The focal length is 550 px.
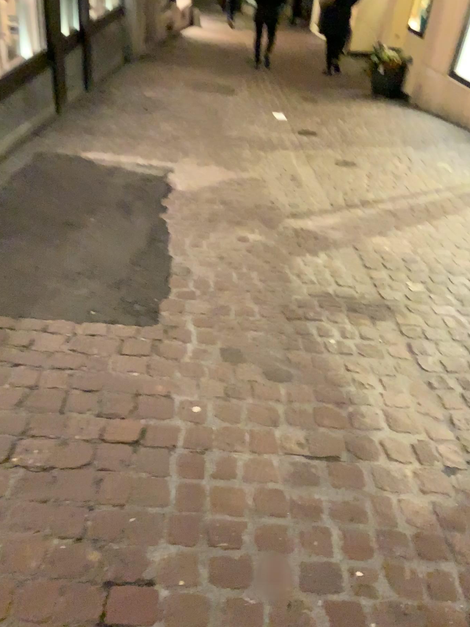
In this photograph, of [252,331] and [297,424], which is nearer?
[297,424]

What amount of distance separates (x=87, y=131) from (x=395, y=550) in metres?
3.77

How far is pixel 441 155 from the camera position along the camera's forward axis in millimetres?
4951

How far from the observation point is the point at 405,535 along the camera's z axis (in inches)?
57.3

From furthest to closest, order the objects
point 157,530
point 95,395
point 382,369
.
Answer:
point 382,369
point 95,395
point 157,530

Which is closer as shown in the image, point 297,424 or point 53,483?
point 53,483

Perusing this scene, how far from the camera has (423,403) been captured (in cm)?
194

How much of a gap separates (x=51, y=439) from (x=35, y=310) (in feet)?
2.35

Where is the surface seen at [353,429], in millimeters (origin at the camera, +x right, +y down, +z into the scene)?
(384, 373, 1779)

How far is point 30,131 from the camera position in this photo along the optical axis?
156 inches

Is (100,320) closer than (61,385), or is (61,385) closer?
(61,385)

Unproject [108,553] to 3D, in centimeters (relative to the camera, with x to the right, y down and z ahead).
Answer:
(-30, 57, 131)

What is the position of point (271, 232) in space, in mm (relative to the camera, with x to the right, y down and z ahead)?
(202, -450, 3042)

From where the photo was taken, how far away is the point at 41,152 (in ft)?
12.1

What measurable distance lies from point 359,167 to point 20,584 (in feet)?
12.5

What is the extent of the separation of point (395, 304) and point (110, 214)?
5.16 feet

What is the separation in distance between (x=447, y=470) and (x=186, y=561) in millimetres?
853

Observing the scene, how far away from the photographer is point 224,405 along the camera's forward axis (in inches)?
70.6

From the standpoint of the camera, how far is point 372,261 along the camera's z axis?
2871 millimetres

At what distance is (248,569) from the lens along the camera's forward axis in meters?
1.32

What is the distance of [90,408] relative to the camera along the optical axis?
1.71 metres

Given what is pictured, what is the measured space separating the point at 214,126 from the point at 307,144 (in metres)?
0.85

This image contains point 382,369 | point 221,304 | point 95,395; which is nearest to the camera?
point 95,395
